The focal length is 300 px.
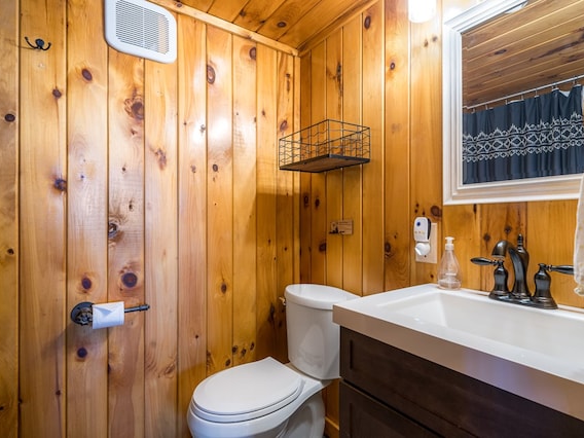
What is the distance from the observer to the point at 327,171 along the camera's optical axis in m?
1.65

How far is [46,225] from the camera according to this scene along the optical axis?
1.22m

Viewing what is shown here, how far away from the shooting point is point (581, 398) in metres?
0.43

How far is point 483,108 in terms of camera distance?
3.34 ft

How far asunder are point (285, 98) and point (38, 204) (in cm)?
130

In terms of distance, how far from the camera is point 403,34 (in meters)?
1.26

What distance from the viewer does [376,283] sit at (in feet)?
4.48

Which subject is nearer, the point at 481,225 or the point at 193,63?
the point at 481,225

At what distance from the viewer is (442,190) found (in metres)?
1.11

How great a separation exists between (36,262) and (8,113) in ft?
1.84

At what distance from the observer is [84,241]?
129 centimetres

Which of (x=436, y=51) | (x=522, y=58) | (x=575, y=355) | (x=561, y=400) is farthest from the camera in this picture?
(x=436, y=51)

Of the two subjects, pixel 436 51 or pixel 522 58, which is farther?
pixel 436 51

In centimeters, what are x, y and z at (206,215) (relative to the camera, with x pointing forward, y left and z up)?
(155, 43, 2)

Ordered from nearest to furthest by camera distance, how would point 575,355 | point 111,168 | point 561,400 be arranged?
point 561,400, point 575,355, point 111,168

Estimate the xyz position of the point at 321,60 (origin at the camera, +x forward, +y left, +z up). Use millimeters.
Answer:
(1711, -169, 895)

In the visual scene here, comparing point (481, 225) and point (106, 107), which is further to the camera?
point (106, 107)

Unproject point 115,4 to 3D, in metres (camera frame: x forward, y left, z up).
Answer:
(1.34, 0.75, 0.92)

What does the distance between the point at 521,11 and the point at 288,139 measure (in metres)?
1.19

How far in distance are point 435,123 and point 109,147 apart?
1.34 metres

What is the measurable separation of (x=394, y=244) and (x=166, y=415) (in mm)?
1305

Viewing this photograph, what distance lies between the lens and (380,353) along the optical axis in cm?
75

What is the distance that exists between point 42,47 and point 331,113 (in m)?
1.25
